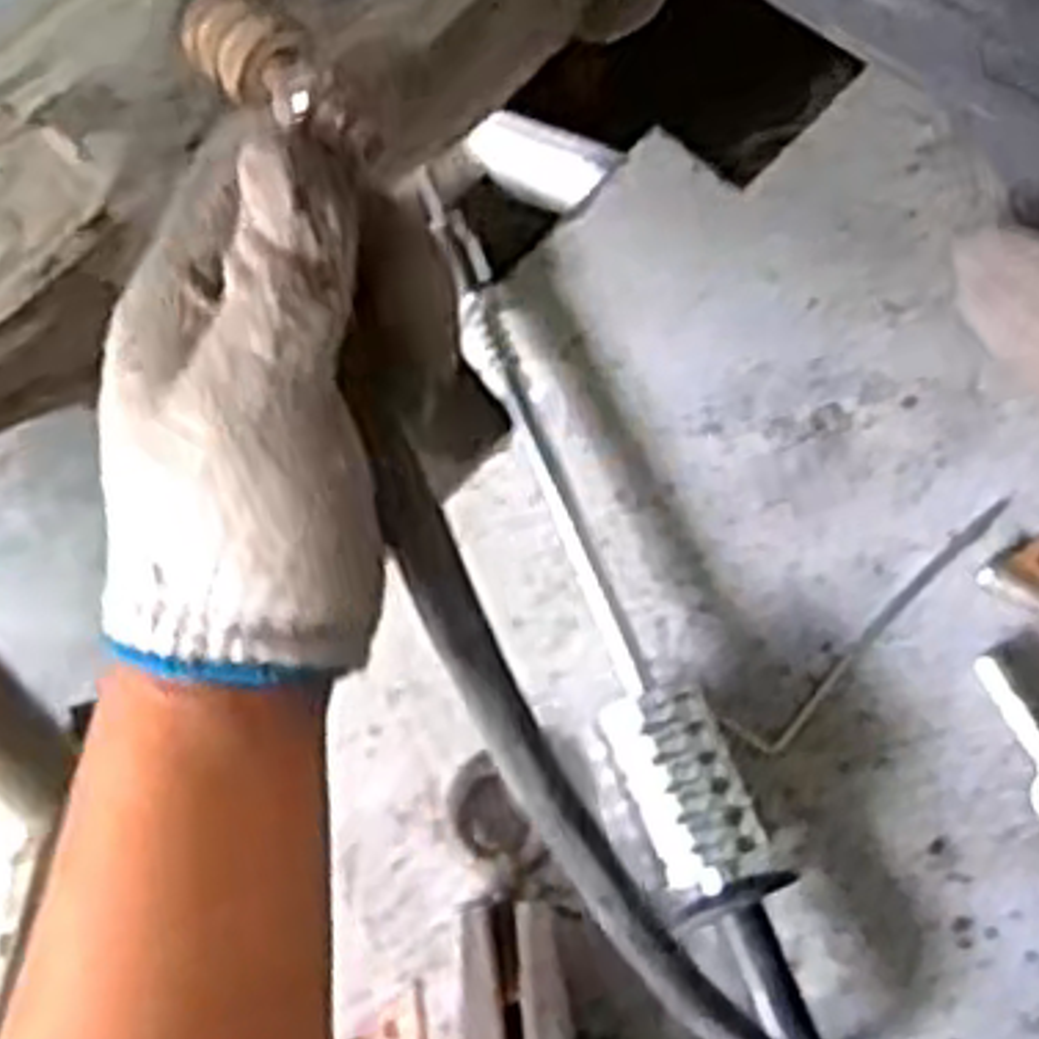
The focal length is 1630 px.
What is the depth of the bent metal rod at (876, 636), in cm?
94.2
